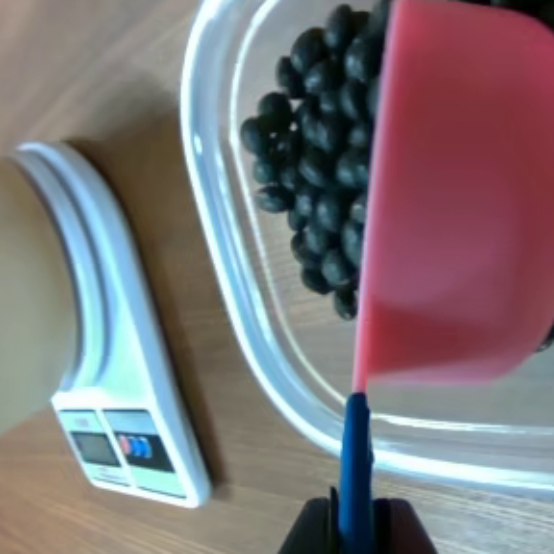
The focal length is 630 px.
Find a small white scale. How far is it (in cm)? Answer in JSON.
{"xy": [118, 404], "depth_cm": 35.7}
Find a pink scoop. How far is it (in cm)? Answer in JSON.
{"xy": [479, 154], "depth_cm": 10.0}
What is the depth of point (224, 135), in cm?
15.5
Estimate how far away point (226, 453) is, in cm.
33.1
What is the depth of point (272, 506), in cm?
31.3
